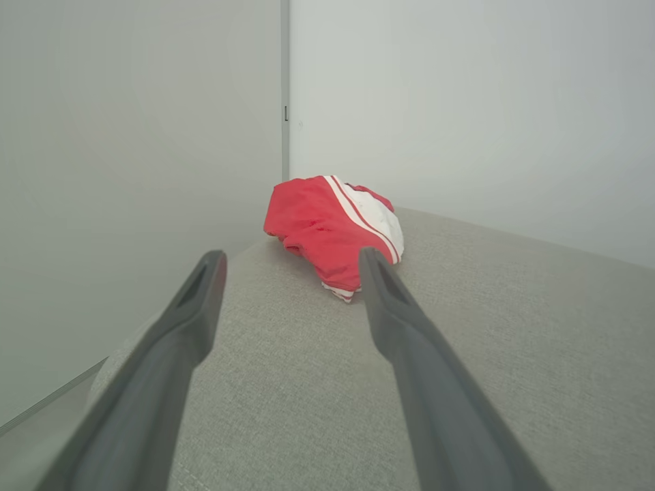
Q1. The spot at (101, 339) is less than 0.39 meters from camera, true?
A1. no

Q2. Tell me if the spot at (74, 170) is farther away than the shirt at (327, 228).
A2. yes

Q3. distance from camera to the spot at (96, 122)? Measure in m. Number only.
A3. 0.47

